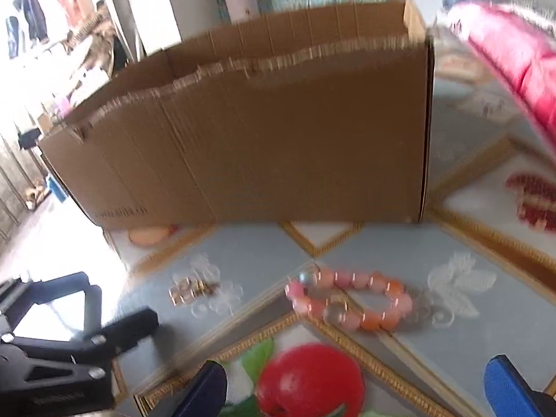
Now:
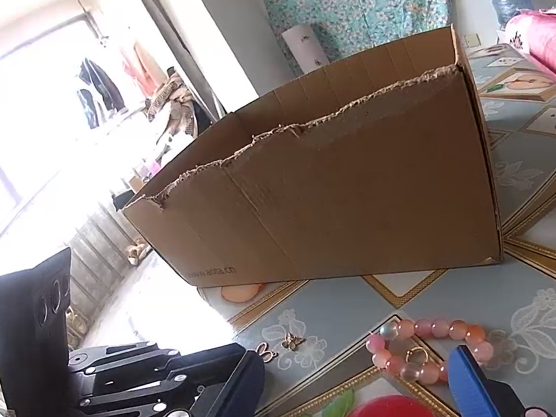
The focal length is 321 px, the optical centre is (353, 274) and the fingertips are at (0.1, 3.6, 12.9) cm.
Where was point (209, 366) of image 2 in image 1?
[124, 327]
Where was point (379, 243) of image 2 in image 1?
[304, 193]
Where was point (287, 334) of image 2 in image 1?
[200, 279]
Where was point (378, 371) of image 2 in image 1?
[297, 318]
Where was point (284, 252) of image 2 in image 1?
[203, 195]
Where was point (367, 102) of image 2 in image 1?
[329, 55]
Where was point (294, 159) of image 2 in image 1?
[238, 99]
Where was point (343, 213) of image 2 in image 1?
[274, 159]
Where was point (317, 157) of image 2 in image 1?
[262, 100]
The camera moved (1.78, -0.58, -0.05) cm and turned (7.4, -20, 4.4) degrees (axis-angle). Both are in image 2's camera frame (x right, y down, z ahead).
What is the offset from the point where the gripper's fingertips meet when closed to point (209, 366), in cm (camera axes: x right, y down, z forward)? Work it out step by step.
In image 1: (124, 327)
Lens distortion: too large to triangulate
Estimated depth ~ 16.9 cm
Right of the camera ~ -8.5 cm
Down from the camera ~ 5.4 cm
Offset = (right, down, depth) - fingertips = (-8.5, 5.4, 16.9) - (0.1, 3.6, 12.9) = (-8.6, 1.8, 4.0) cm
Between the fingers? no
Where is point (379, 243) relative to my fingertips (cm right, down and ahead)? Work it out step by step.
In image 1: (304, 193)
Lens distortion: too large to triangulate
Estimated depth ~ 18.6 cm
Right of the camera = (x - centre x) * depth / focal length = (379 - 353) * 18.6 / 321 = 1.5 cm
Down from the camera = (y - centre y) * depth / focal length = (243 - 274) * 18.6 / 321 = -1.8 cm
Offset = (right, down, depth) - fingertips = (1.5, -1.8, 18.6) - (0.1, 3.6, 12.9) = (1.4, -5.4, 5.7) cm
Between the fingers? no
